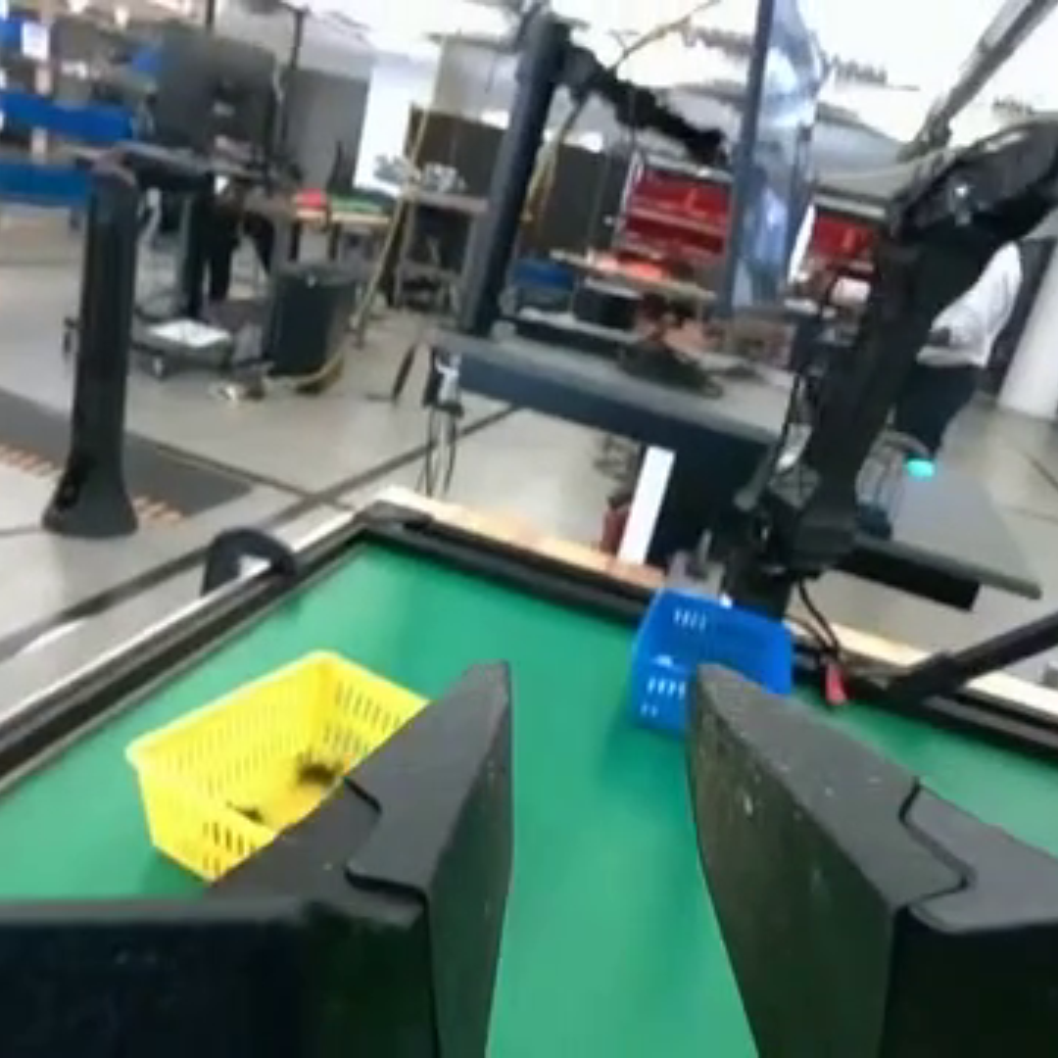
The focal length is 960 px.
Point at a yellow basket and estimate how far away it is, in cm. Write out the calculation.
Location: (245, 765)
Opposite edges: (149, 822), (409, 692)
Size in pixels = √((409 - 149)² + (822 - 692)²) = 291 px
True size ≈ 14.5 cm
Depth = focal length × true size / size in pixels = 960 × 14.5 / 291 = 47.8 cm
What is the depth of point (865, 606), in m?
1.155
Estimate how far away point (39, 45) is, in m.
4.694
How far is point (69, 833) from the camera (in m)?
0.460
